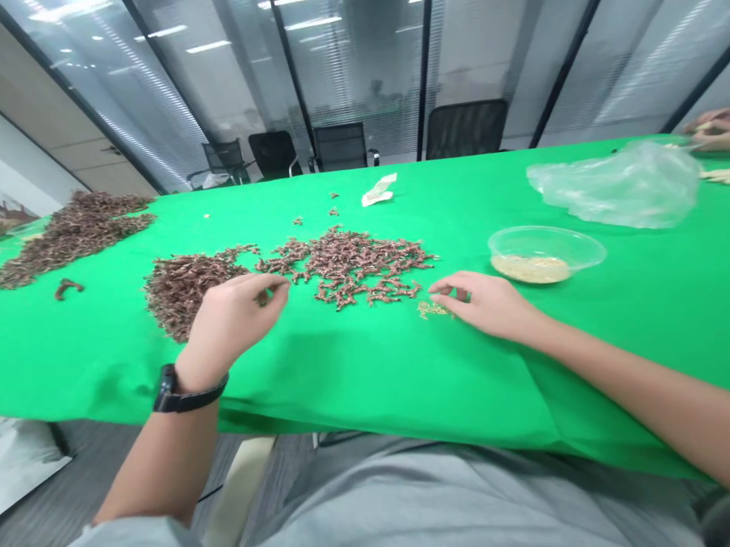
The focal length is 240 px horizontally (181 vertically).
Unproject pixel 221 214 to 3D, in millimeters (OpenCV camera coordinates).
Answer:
(-510, -278, 804)

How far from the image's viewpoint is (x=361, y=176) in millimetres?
938

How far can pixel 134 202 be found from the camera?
102.3 centimetres

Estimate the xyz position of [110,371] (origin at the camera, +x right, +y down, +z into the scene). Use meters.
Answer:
(-0.367, 0.189, 0.310)

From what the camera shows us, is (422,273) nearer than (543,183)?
Yes

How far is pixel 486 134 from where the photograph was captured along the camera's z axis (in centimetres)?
145.7

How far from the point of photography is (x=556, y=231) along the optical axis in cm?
39.8

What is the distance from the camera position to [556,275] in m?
0.396

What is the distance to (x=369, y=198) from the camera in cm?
72.9

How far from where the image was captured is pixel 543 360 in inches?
11.59

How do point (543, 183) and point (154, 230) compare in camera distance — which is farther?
point (154, 230)

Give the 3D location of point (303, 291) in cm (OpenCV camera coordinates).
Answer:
(-11.1, 4.4, 42.2)

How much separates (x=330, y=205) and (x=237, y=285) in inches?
23.81

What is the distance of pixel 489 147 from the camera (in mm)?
1522

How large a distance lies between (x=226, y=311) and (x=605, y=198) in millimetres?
677

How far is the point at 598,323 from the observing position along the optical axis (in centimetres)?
34.7

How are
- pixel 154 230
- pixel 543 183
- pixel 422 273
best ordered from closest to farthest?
pixel 422 273
pixel 543 183
pixel 154 230

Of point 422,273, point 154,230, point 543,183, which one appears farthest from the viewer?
point 154,230

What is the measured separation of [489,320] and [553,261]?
0.815 feet

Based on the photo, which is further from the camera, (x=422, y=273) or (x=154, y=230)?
(x=154, y=230)

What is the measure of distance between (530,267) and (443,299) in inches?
7.42

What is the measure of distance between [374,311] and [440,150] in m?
1.580

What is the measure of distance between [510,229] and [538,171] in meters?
0.294
